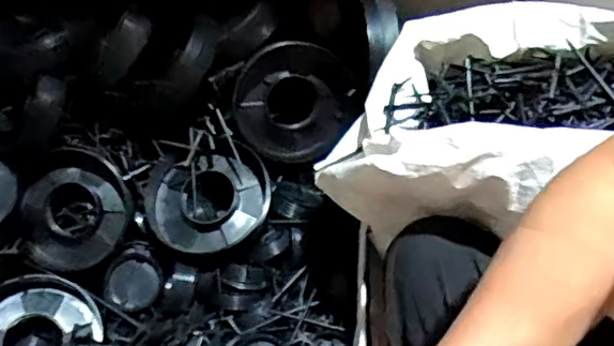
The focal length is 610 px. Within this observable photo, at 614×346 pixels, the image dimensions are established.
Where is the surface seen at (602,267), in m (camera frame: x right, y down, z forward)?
(0.160, 0.051, 0.327)

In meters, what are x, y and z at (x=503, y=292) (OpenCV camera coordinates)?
(0.112, 0.069, 0.347)

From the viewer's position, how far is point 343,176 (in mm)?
568

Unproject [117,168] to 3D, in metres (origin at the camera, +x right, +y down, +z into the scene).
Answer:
(-0.238, -0.005, 0.761)

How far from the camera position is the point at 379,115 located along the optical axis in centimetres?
64.0

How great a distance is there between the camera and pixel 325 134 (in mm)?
788

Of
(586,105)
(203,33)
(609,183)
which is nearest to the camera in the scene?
(609,183)

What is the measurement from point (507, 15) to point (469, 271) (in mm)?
292

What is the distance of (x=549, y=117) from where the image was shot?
545 mm

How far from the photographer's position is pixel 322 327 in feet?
2.335

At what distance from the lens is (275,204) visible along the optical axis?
761mm

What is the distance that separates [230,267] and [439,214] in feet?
0.963

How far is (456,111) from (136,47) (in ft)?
1.285

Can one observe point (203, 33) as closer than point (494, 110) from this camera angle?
No

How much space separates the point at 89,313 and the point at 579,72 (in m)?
0.613

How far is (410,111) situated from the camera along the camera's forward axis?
0.616 meters

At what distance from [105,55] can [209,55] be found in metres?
0.135

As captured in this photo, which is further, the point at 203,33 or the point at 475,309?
the point at 203,33

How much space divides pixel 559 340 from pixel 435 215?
231 mm

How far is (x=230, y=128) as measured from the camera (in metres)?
0.760

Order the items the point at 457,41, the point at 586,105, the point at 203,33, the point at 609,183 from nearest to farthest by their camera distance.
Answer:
the point at 609,183 → the point at 586,105 → the point at 457,41 → the point at 203,33

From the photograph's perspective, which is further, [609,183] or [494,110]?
[494,110]

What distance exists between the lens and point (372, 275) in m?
0.643
